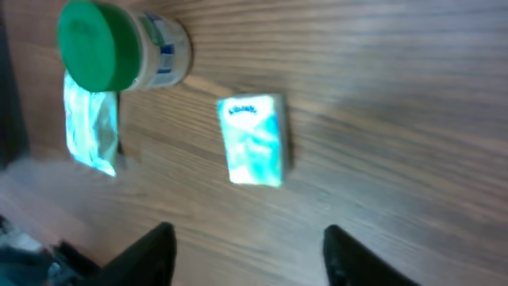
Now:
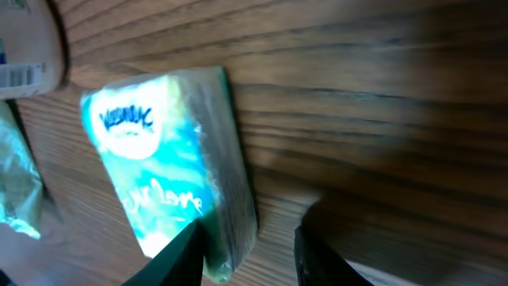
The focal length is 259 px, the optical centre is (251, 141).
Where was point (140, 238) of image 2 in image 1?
[232, 169]
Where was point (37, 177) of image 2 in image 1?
[116, 134]
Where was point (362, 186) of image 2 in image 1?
[336, 156]
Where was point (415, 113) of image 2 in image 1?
[358, 131]
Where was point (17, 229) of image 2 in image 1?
[97, 167]
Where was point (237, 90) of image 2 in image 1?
[292, 110]
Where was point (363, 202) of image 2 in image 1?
[335, 162]
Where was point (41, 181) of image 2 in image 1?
[118, 138]
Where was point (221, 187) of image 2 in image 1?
[282, 149]
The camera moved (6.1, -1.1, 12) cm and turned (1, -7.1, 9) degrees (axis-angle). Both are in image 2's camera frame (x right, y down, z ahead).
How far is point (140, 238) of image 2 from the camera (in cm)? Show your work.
In image 1: (232, 169)
Lens distortion: small
Corrected for the turn = (232, 169) rotated by (-1, 7.1, -9) degrees = (269, 174)
Disparity in x = 269 - 140 = 129 px
Pixels from centre = 269 - 251 = 18 px
Depth = (focal length * move right - pixels from centre * move ahead) / disparity = (259 * 6.1 - 18 * 12) / 129 = (1579.9 - 216) / 129 = 1363.9 / 129 = 10.6 cm
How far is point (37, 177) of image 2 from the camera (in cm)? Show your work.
In image 1: (116, 134)
Lens distortion: small
Corrected for the turn = (116, 134) rotated by (-1, 7.1, -9) degrees = (155, 156)
Disparity in x = 155 - 37 = 118 px
Pixels from centre = 155 - 251 = -96 px
Depth = (focal length * move right - pixels from centre * move ahead) / disparity = (259 * 6.1 - (-96) * 12) / 118 = (1579.9 - (-1152)) / 118 = 2731.9 / 118 = 23.2 cm
